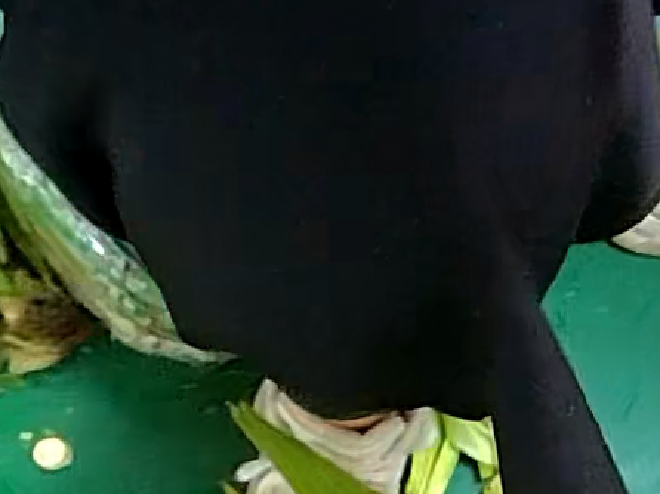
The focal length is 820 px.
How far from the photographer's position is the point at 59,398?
2.033 feet

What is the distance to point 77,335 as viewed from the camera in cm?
63.5

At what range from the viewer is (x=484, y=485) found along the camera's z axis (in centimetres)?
53.6

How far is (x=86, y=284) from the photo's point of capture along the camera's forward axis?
1.793ft

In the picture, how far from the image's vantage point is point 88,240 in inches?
20.34

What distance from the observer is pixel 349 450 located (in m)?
0.445

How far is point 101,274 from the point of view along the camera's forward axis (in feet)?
1.726

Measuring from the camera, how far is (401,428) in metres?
0.447
